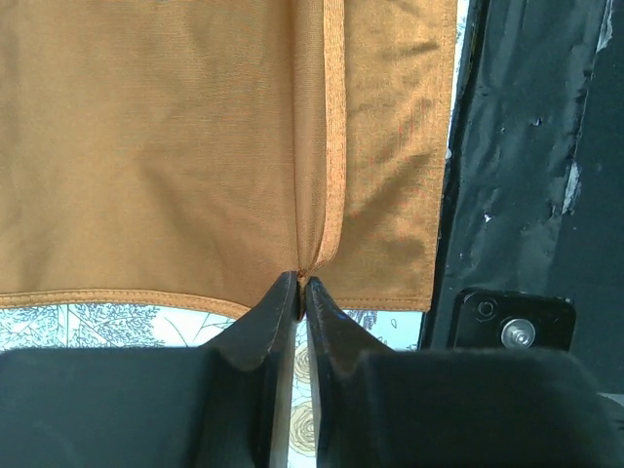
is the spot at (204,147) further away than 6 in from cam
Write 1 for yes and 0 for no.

1

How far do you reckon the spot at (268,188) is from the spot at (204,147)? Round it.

About 4 cm.

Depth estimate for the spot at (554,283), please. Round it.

The camera is 22 cm from the spot at (554,283).

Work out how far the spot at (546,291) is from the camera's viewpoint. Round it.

Around 22 cm.

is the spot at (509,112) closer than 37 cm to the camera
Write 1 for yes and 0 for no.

1

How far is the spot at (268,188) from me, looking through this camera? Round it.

Roughly 21 cm from the viewpoint.

